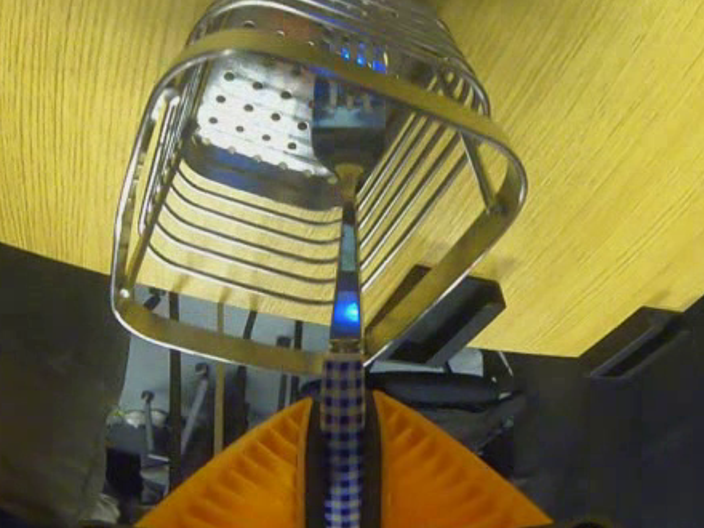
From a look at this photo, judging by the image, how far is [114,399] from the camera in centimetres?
49.5

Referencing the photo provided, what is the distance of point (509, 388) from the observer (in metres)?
1.12

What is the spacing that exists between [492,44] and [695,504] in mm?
888

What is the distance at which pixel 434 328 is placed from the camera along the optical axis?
1.018 ft

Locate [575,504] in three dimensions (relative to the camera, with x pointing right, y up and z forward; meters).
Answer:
(0.435, -0.565, 0.877)

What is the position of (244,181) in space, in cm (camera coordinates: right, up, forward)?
(-4.5, 3.9, 21.3)

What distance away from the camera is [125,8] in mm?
163

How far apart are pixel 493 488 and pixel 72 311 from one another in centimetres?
48.9

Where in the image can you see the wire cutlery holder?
(317, 157)

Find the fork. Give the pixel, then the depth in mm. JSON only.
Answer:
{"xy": [346, 396], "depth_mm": 127}

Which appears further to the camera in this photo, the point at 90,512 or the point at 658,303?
the point at 90,512

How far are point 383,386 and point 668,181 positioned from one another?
893 mm

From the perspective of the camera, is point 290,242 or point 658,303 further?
point 658,303

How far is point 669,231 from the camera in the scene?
26.8cm

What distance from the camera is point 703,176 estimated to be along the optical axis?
0.773 ft

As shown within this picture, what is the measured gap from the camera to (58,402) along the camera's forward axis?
408 mm

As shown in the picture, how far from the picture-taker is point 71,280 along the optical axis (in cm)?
49.5

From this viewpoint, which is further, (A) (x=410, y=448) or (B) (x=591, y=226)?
(B) (x=591, y=226)

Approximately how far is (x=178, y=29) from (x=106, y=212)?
12.0 centimetres
